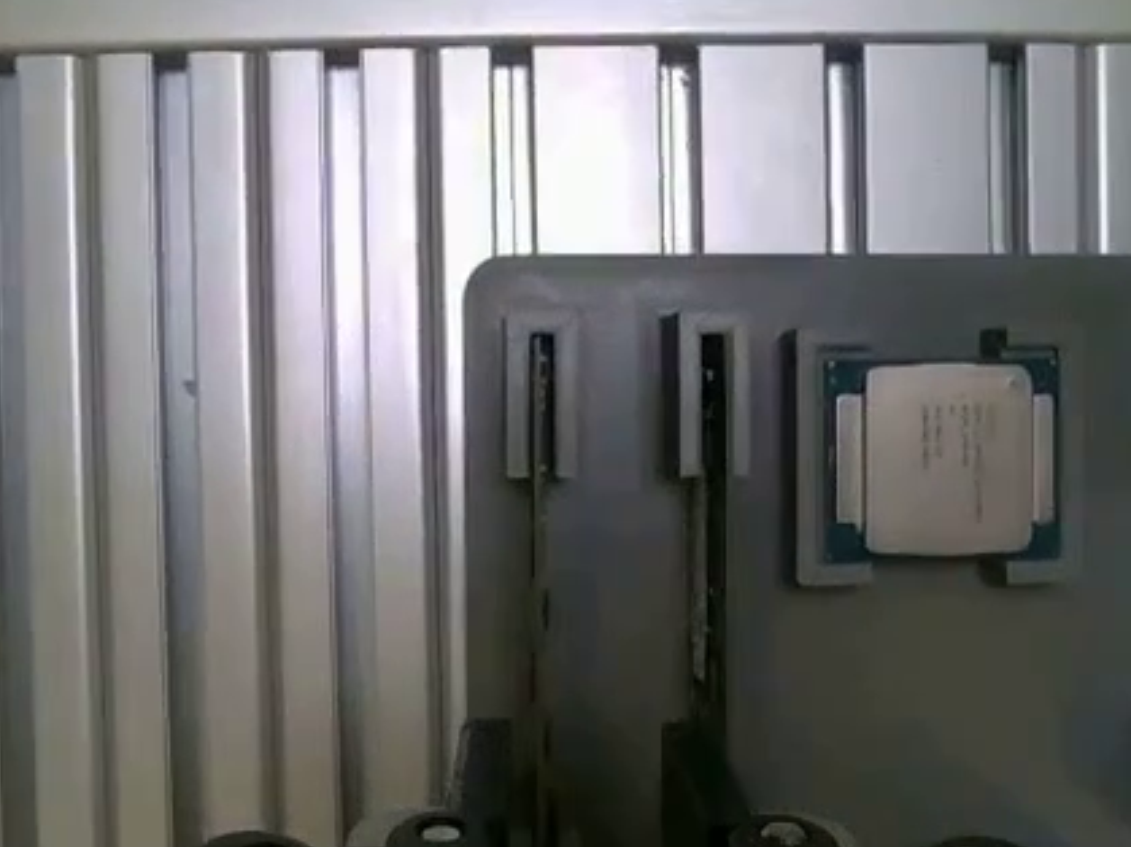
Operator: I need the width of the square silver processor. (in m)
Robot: ~0.049 metres
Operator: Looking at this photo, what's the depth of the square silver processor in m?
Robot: ~0.232 metres
